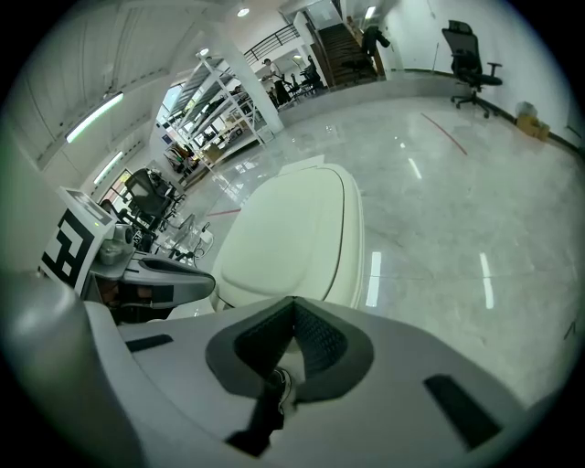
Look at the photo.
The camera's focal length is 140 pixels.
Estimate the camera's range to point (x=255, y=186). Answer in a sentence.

Point (x=255, y=186) appears at a camera distance of 128.0 centimeters.

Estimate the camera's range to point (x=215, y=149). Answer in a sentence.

Point (x=215, y=149) appears at a camera distance of 286.8 centimeters.

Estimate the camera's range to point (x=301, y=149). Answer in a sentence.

Point (x=301, y=149) appears at a camera distance of 131.6 centimeters.

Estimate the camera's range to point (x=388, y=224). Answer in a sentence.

Point (x=388, y=224) appears at a camera distance of 50.5 centimeters.

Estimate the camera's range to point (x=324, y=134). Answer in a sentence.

Point (x=324, y=134) appears at a camera distance of 130.6 centimeters.

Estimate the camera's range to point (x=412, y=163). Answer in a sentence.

Point (x=412, y=163) appears at a camera distance of 59.9 centimeters.

